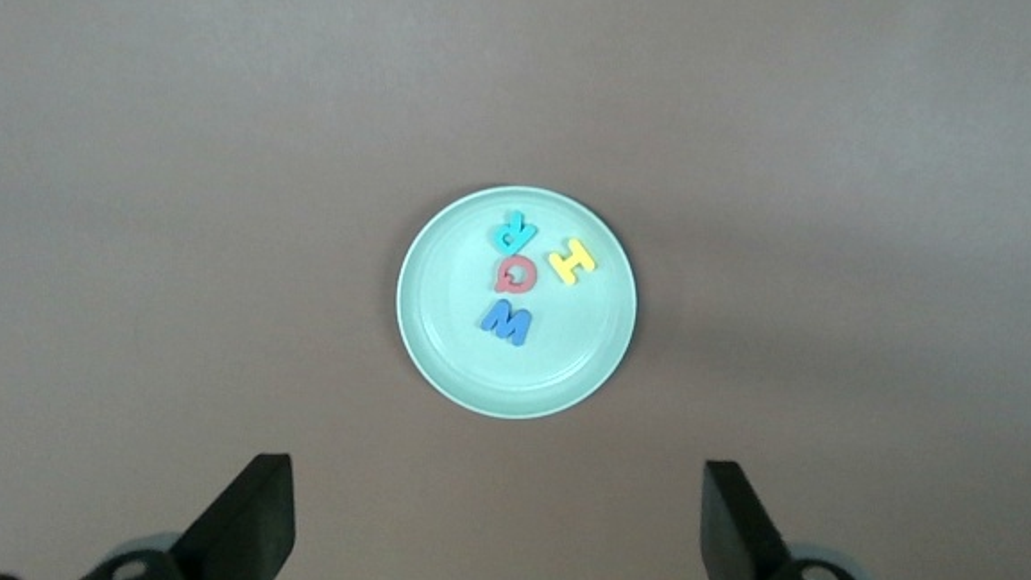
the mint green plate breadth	7.8 inches
